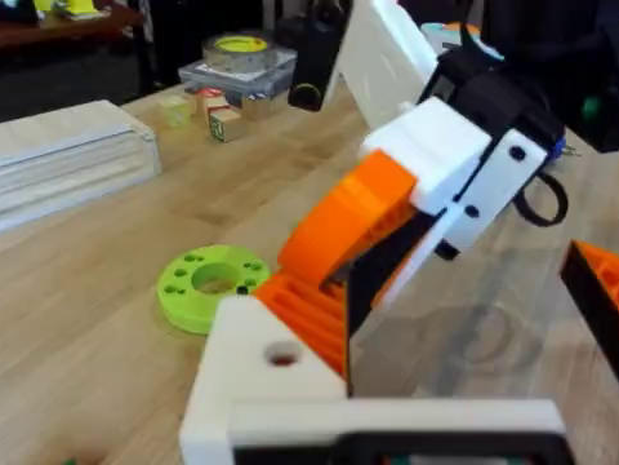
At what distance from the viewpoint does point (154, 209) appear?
49.1 cm

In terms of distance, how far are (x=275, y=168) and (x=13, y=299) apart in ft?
0.96

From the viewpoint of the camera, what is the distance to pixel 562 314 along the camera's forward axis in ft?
1.27

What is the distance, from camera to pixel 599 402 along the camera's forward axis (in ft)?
1.04

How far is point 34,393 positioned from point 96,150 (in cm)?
27.3

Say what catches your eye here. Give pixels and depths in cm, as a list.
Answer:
- bare white holder (62,176): 49.9 cm

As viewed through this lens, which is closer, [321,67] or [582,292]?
[582,292]

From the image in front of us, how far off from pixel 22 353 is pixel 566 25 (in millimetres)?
396

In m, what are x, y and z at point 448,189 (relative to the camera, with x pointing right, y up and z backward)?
(0.054, 0.017, -0.180)

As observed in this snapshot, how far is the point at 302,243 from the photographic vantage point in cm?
16.7

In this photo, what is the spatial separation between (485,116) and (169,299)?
267 mm

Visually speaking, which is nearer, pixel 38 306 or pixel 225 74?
pixel 38 306

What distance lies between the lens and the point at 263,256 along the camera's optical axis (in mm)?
437

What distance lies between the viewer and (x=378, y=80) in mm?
267

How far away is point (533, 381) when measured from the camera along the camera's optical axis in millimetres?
332

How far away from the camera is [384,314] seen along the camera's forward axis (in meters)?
0.38

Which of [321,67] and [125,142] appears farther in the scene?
[125,142]

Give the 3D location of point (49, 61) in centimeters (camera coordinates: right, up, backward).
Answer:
(-173.6, 114.7, -330.9)
